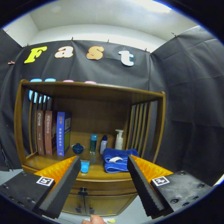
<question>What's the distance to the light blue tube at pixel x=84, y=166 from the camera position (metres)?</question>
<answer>0.364</answer>
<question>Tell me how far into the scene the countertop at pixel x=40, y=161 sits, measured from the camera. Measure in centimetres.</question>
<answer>32.3</answer>
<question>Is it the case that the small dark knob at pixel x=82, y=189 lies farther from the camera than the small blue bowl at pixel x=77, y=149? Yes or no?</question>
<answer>No.</answer>
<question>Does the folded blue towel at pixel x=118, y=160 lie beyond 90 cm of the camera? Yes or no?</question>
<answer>No.</answer>
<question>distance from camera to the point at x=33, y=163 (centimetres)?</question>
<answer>28.5</answer>
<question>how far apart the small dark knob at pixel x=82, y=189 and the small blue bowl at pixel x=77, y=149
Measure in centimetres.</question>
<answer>26.8</answer>
